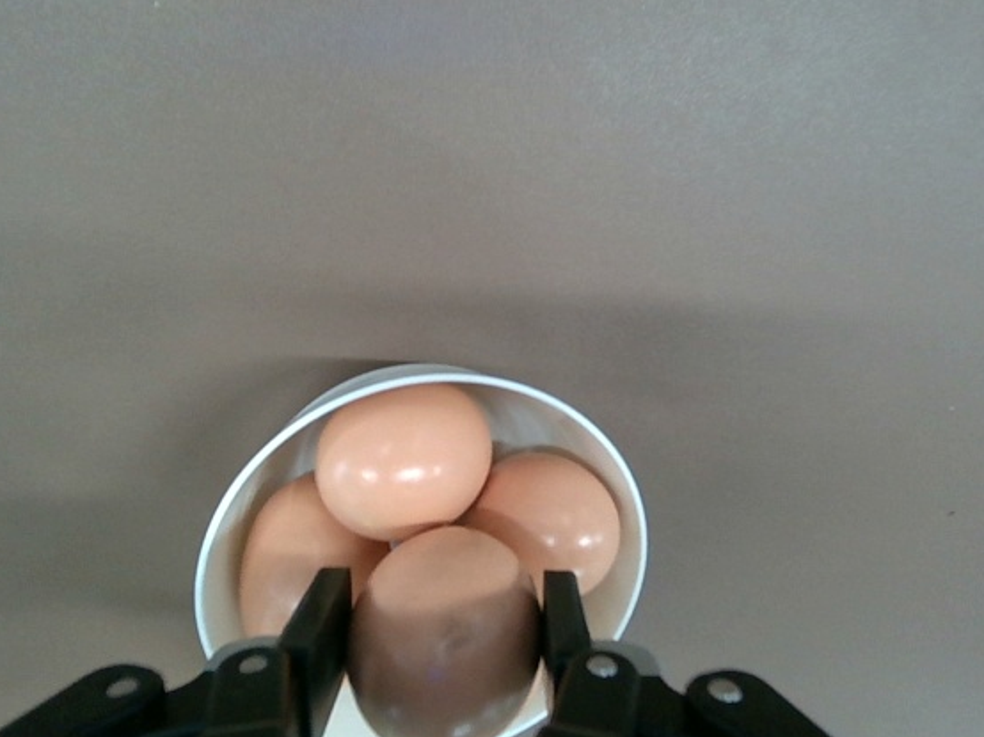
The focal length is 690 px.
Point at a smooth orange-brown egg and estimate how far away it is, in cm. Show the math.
Position in the image: (544, 505)
Opposite edges: (494, 468), (609, 569)
Size in pixels = √((609 − 494)² + (569 − 468)²) = 153 px
Physical size ≈ 4.0 cm
Distance = focal length × physical size / size in pixels = 690 × 4.0 / 153 = 18.0 cm
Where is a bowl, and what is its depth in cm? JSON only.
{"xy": [523, 416], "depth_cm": 19.7}
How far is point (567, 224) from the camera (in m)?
0.207
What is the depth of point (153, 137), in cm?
17.4
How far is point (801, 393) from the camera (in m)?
0.246
